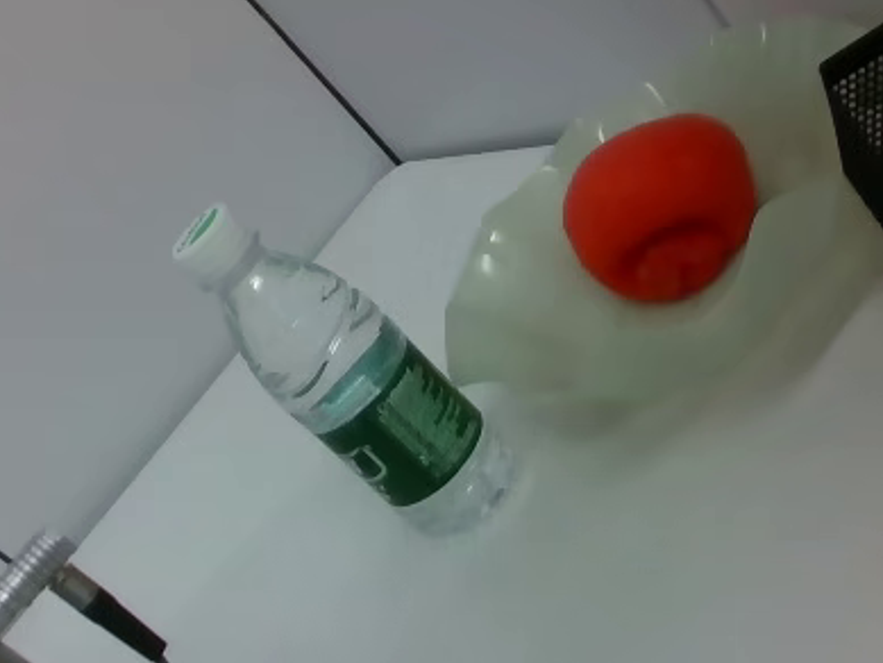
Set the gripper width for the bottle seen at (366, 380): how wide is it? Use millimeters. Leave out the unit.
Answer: 59
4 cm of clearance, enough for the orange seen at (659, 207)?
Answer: no
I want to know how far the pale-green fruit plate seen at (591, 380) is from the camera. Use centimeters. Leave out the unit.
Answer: 57.7
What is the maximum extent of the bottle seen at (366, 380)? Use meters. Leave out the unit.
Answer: 0.182
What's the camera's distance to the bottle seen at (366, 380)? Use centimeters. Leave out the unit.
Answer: 58.2
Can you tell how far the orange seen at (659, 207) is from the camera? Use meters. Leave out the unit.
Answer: 0.601
